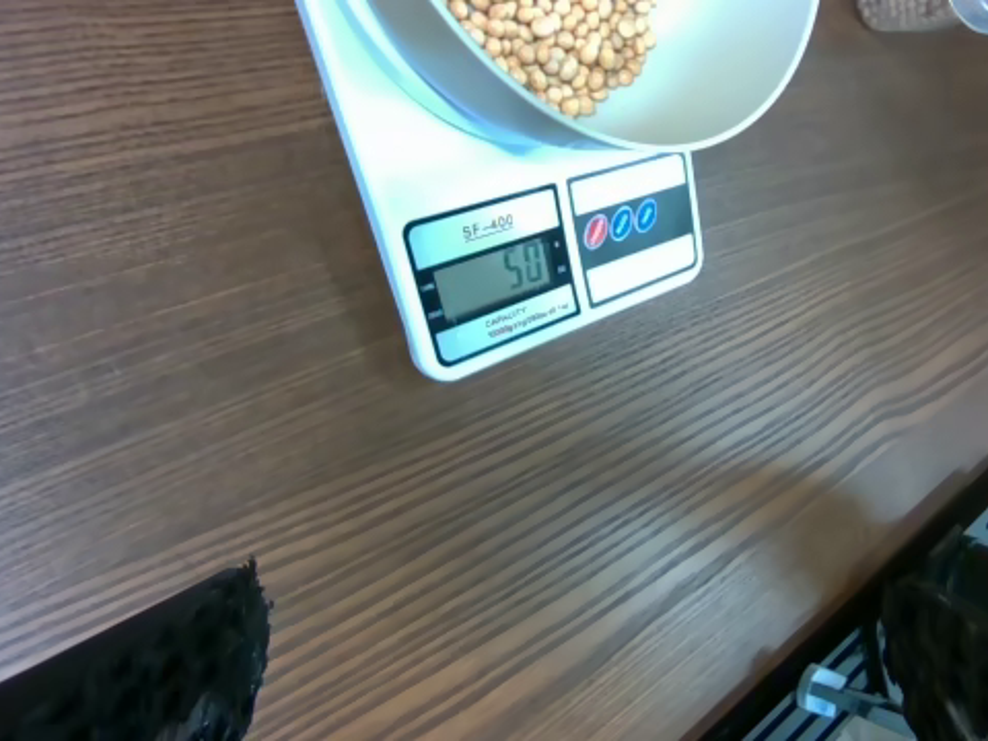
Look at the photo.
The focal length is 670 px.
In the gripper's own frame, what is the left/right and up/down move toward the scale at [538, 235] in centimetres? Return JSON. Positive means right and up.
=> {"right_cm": -2.1, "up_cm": 0.4}
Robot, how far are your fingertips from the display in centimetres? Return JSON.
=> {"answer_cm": 17.9}
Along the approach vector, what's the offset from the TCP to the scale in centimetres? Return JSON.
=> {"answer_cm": 19.3}
